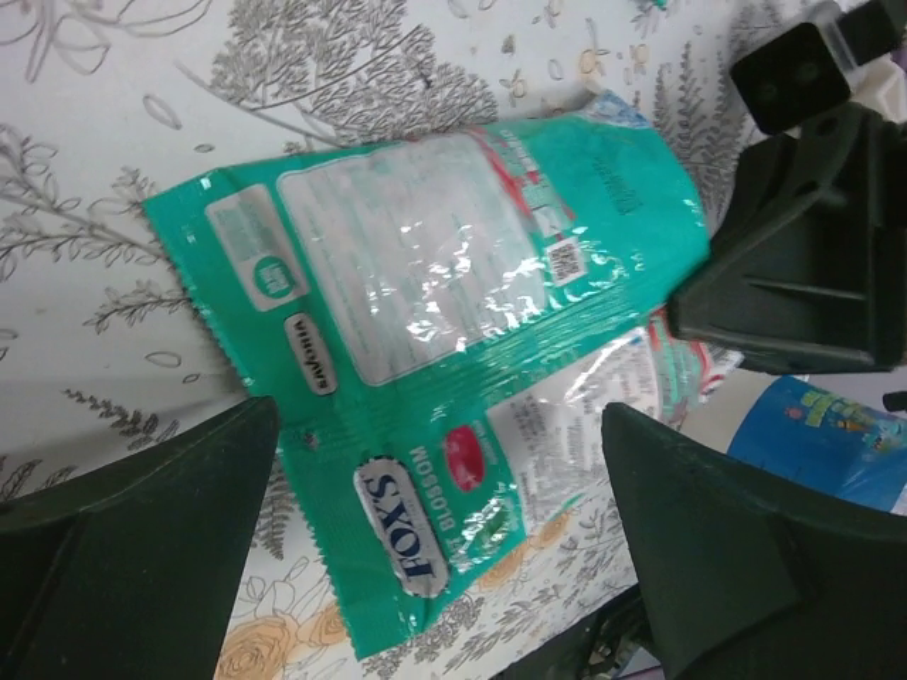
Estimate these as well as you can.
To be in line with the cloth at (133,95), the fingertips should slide 6.4 cm left.
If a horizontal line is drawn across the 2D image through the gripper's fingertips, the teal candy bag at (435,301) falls above it.
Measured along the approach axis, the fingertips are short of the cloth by 3.3 cm.
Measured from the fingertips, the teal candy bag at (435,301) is 3.0 cm away.
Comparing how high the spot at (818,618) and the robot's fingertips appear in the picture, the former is lower.
